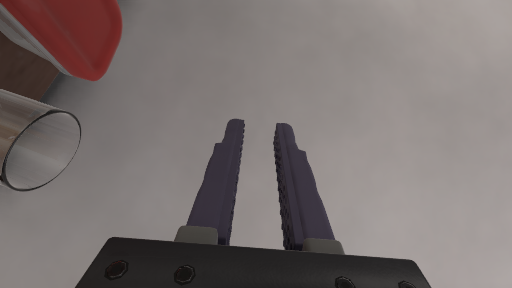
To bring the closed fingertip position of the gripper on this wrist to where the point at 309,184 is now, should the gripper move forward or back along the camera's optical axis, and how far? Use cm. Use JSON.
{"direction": "back", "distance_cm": 6.4}

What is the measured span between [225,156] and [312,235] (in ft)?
0.187

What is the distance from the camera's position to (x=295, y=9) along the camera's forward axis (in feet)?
1.388

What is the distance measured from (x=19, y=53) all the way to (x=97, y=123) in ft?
0.339

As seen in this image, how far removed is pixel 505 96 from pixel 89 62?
0.713m

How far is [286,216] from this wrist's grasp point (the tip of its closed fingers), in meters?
0.085

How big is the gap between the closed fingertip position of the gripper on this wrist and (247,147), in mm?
182

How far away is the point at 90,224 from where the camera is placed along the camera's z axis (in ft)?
0.951

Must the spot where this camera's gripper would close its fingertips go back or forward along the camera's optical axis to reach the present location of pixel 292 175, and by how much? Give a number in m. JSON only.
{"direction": "back", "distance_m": 0.060}

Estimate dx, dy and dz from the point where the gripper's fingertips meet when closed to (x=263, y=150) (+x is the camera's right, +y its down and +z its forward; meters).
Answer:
(0.009, 0.019, 0.185)

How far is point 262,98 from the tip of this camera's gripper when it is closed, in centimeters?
21.3

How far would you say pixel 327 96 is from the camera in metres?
0.395

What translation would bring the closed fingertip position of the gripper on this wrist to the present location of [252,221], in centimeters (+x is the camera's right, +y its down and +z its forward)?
(-0.7, 11.6, 15.8)

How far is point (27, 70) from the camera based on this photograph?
0.876 ft

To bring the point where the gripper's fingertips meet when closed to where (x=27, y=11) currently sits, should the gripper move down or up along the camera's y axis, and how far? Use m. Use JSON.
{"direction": "up", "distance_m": 0.083}

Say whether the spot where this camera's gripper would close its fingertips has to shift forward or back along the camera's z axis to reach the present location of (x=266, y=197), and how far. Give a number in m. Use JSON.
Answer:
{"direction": "forward", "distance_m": 0.170}

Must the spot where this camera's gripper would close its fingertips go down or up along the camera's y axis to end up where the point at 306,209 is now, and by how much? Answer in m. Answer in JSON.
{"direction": "down", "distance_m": 0.034}

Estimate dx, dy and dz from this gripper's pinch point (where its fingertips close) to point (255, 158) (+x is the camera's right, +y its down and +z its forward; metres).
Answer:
(-0.003, 0.030, 0.179)

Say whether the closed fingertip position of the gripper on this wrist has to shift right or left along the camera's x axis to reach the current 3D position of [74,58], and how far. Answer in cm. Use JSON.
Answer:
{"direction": "left", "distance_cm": 17.0}

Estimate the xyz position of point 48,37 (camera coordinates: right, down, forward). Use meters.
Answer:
(-0.165, -0.085, 0.187)
